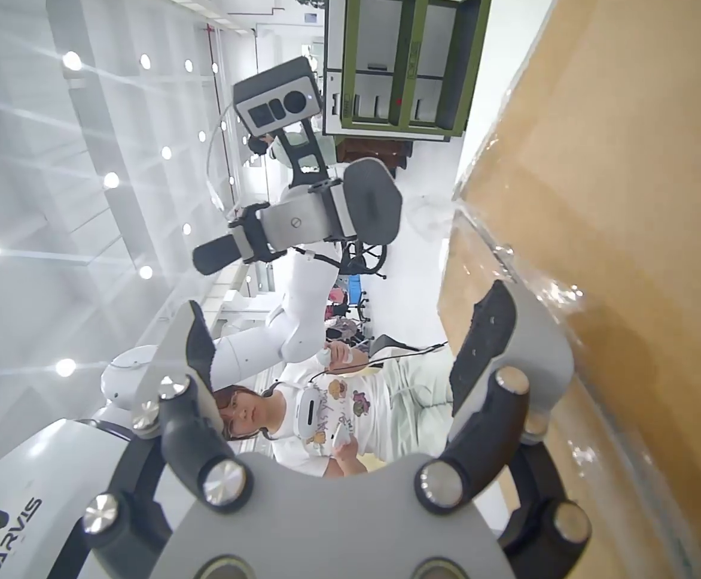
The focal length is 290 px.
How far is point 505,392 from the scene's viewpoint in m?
0.071

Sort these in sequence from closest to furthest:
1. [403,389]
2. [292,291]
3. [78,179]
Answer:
[292,291] → [403,389] → [78,179]

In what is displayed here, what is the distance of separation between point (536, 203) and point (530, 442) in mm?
102

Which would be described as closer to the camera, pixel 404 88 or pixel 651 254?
pixel 651 254

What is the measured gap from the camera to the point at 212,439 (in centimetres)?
6.6

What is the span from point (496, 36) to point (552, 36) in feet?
1.375

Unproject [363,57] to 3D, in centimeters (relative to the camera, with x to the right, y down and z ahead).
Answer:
(7.0, -127.0, 149.3)

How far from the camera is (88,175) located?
3.918 meters

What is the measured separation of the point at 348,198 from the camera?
0.199m

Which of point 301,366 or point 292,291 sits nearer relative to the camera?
point 292,291

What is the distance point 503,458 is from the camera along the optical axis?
63 mm

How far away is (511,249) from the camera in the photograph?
146 mm

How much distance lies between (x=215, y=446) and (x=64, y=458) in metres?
0.378

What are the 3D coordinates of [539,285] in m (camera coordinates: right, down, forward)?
(0.085, -0.002, 0.126)

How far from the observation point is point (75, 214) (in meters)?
3.780

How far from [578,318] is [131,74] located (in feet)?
21.533

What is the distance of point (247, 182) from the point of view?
6501 millimetres

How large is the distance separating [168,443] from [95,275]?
5.534 metres

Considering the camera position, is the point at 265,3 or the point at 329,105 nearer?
the point at 329,105

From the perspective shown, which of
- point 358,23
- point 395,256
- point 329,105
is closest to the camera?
point 358,23

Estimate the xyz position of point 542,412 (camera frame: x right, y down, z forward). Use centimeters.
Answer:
(5.3, 3.4, 7.6)

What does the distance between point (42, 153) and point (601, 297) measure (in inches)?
215.30

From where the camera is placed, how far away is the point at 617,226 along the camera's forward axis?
0.289ft
